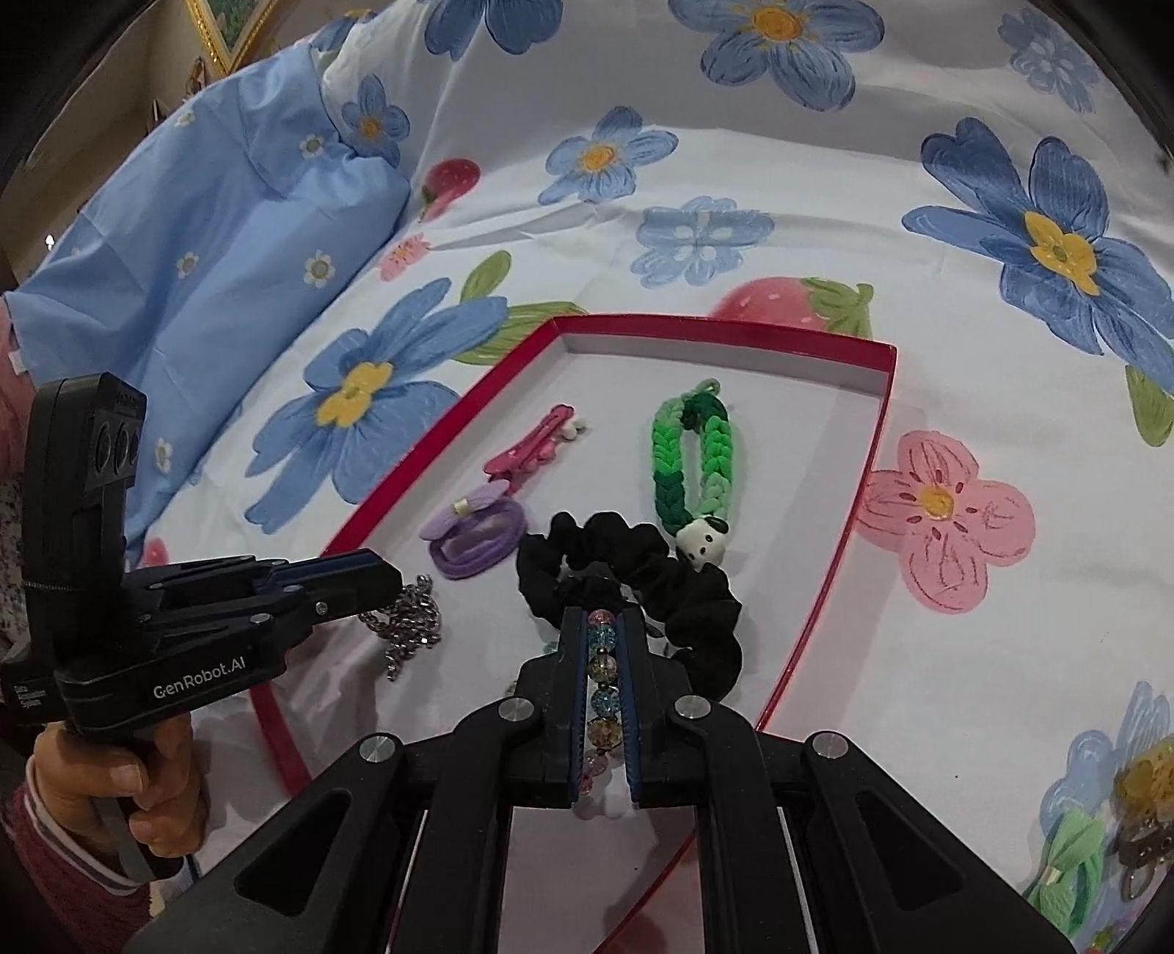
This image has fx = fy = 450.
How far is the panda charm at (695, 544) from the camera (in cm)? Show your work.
Physical span ≈ 1.7 cm
Endpoints: (678, 548), (726, 538)
Apparent span = √((726 - 678)² + (548 - 538)²) = 49 px
Depth = focal length · physical span / apparent span = 450 · 1.7 / 49 = 15.6 cm
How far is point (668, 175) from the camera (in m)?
0.315
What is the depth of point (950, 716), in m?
0.097
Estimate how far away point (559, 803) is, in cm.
6.3
